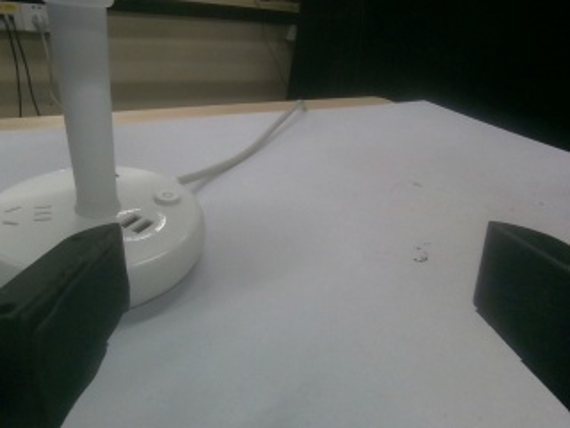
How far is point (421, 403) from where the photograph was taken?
17.4 cm

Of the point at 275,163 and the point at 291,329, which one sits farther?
the point at 275,163

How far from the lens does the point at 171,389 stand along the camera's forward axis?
6.18 inches

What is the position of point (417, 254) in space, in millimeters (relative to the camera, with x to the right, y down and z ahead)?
(93, 28, 278)

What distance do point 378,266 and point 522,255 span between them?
181mm

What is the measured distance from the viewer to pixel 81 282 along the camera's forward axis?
0.220 feet

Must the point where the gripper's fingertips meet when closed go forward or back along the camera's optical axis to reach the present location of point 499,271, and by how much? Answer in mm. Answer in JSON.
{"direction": "back", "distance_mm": 28}

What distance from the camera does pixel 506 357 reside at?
0.682 feet

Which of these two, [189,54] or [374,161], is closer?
[374,161]

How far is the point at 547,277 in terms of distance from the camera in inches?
2.92

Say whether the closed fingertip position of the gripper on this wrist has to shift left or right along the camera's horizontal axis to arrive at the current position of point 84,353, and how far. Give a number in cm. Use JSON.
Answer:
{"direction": "left", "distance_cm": 4.0}

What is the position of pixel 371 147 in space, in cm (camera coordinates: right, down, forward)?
(10.0, -7.8, 45.8)

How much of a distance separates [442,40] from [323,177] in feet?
2.794

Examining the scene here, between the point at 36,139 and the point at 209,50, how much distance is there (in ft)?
4.355

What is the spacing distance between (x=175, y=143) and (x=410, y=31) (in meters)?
0.967

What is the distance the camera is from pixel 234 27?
154.3cm

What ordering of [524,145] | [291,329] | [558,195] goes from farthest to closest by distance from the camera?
[524,145] → [558,195] → [291,329]

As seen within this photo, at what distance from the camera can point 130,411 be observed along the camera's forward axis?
5.75 inches

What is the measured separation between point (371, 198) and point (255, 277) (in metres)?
0.155

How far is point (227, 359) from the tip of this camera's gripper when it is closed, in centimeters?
9.2

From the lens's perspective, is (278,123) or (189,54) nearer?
(278,123)

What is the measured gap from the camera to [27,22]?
108.3 cm

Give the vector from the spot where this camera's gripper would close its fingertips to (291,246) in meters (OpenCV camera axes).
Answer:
(0.000, 0.016, 0.147)

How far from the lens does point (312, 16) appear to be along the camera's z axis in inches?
59.71

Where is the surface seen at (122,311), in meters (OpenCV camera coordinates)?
(-0.035, 0.021, 0.081)

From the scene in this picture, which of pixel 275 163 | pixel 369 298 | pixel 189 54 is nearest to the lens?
pixel 369 298

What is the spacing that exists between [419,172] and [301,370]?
29.6 centimetres
